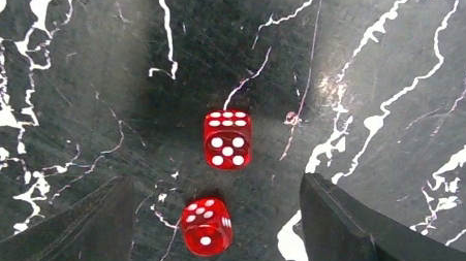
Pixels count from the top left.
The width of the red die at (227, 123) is 17 mm.
